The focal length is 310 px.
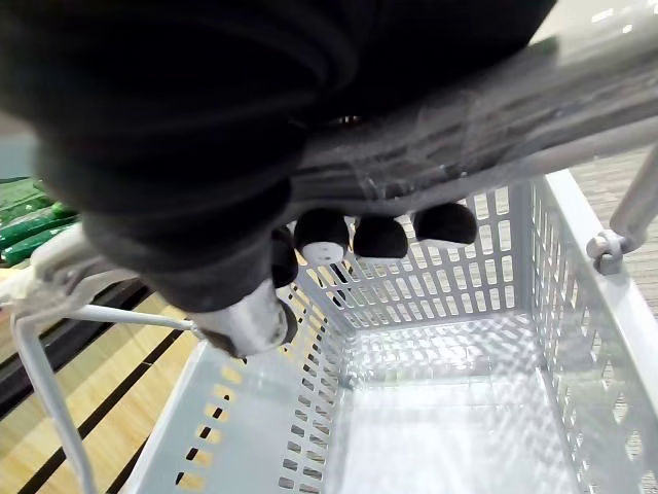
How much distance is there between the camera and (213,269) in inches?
2.58

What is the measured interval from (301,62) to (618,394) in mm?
175

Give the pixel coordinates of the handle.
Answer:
(482, 103)

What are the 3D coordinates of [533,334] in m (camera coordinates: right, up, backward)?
(0.210, -0.075, -0.308)

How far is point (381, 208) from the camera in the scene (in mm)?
91

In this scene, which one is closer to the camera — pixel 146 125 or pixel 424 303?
pixel 146 125

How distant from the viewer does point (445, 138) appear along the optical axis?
69mm

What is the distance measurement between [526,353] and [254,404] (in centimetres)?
26.2

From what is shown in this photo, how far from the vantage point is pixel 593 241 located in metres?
0.128

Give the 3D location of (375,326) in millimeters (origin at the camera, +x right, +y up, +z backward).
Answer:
(69, -85, -390)

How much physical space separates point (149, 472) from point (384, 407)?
23.0cm

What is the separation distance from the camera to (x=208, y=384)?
229 millimetres

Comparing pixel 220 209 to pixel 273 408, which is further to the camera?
pixel 273 408

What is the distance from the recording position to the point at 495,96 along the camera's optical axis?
0.062 meters

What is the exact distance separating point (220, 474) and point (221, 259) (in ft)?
0.742

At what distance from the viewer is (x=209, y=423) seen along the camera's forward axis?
0.223 m

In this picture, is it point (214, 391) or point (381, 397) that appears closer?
point (214, 391)

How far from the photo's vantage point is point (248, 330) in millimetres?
86
